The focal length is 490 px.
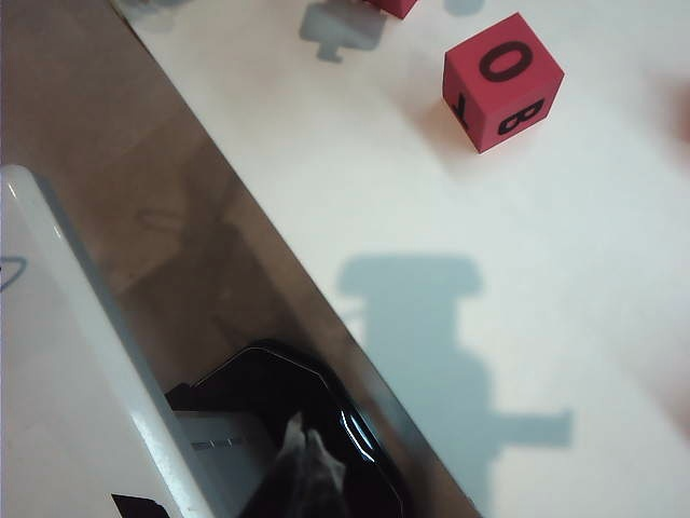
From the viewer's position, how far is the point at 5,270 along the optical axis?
36.7 centimetres

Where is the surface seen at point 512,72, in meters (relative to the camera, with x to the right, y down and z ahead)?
(0.094, -0.107, 0.285)

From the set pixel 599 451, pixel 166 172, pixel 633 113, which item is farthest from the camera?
pixel 166 172

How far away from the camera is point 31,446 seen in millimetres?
339

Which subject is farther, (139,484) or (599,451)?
(139,484)

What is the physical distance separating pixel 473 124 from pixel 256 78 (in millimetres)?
169

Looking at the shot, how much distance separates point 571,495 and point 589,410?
0.048m

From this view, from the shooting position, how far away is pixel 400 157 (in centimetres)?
34.0

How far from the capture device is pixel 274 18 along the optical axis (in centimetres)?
38.2

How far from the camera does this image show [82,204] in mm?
1237

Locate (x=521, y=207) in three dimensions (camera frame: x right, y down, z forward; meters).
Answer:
(0.110, -0.032, 0.318)

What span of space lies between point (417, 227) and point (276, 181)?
0.107 meters

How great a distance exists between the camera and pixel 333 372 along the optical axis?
1026 mm

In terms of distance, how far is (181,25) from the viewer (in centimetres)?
39.4

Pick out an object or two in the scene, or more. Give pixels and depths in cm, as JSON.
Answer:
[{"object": "black mug", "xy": [302, 409], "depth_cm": 93.8}]

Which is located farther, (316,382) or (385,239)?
(316,382)

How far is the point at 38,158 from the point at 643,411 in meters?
1.452

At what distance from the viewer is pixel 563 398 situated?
0.952 ft
